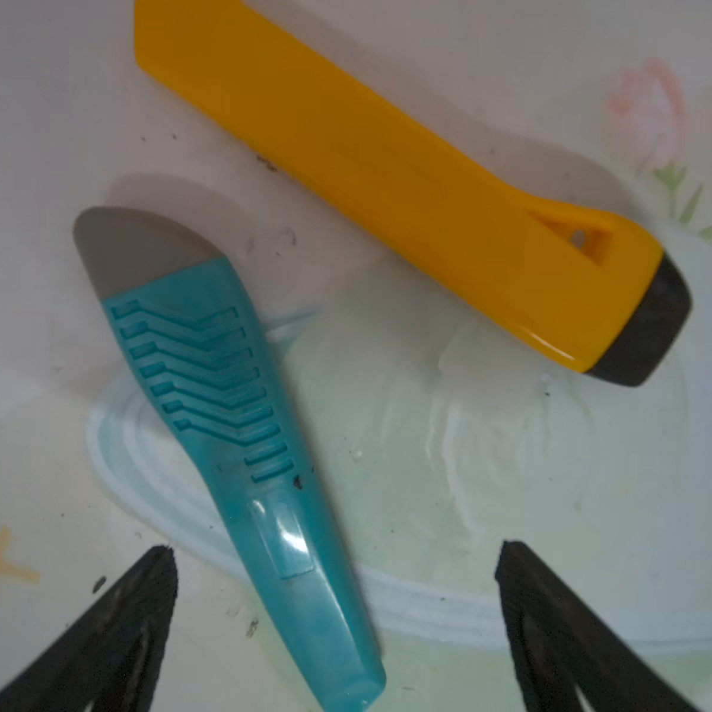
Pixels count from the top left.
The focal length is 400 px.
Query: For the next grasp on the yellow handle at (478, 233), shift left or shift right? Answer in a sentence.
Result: Measured against the claw, the yellow handle at (478, 233) lies right.
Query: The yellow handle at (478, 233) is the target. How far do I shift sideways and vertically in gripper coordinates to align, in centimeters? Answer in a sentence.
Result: To center the yellow handle at (478, 233) on the tool axis, the gripper moves 3.3 centimeters to the right and 6.7 centimeters up.
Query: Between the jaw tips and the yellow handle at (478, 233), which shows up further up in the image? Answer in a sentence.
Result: In the image, the yellow handle at (478, 233) appears further up.
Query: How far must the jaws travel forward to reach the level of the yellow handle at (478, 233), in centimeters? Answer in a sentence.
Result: The yellow handle at (478, 233) lies ahead of the gripper tips, along the gripper axis, by 3.6 centimeters.
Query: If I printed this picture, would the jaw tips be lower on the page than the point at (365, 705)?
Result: No.
